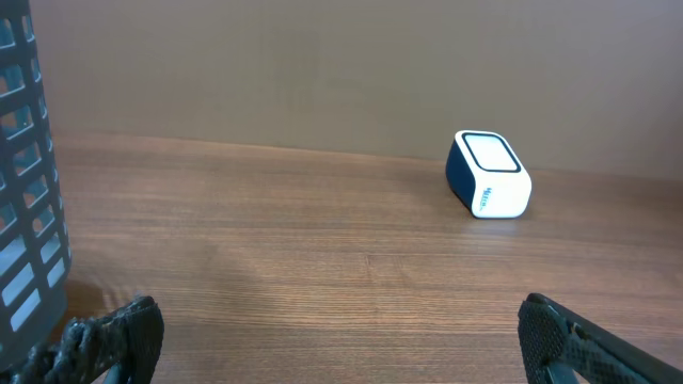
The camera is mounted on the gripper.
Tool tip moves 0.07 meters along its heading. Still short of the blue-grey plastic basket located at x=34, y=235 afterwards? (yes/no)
Yes.
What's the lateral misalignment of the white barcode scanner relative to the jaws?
Right by 0.196 meters.
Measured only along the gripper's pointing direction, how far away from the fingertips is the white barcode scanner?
0.352 meters.
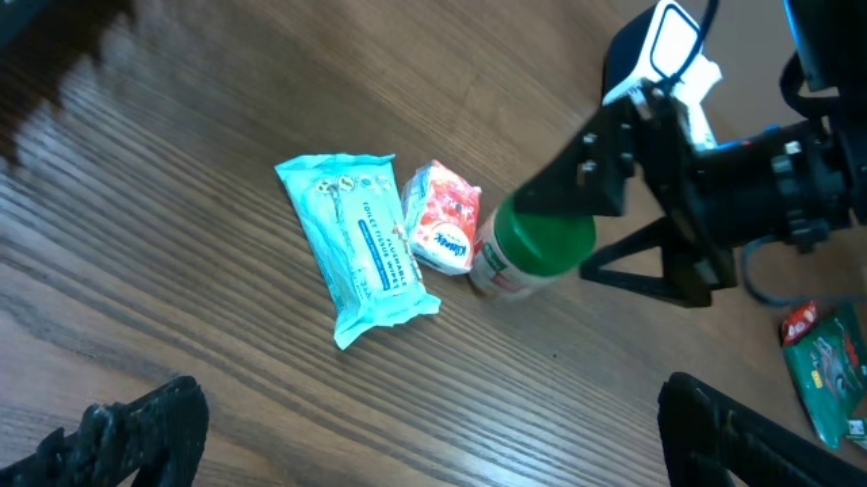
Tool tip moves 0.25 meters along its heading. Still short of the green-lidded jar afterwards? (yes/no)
No.
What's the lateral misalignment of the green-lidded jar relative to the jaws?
Right by 0.063 meters.
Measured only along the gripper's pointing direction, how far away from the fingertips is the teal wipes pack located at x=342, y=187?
0.201 meters.
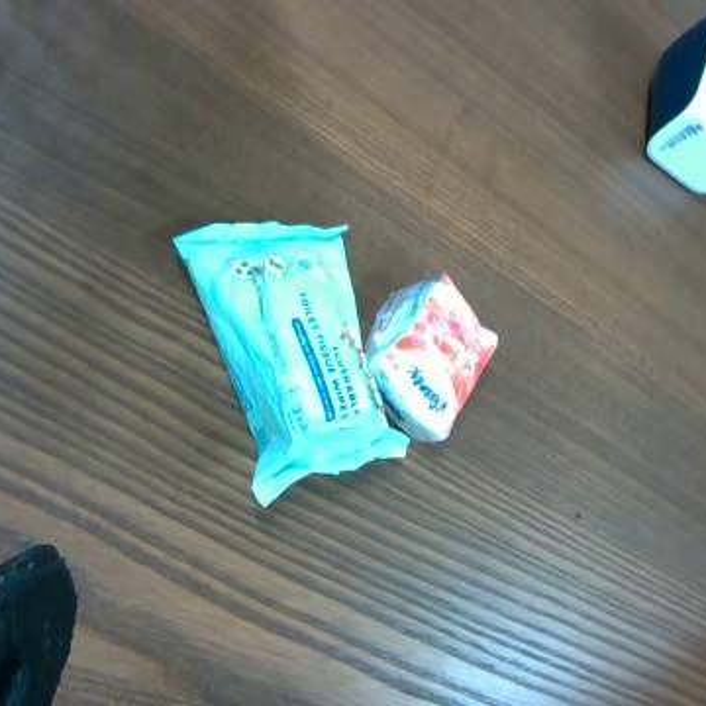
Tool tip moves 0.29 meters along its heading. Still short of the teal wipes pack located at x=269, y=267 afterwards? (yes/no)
No.
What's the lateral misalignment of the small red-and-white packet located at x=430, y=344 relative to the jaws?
Right by 0.013 meters.
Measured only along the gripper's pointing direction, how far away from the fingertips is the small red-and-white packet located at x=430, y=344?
0.214 meters.
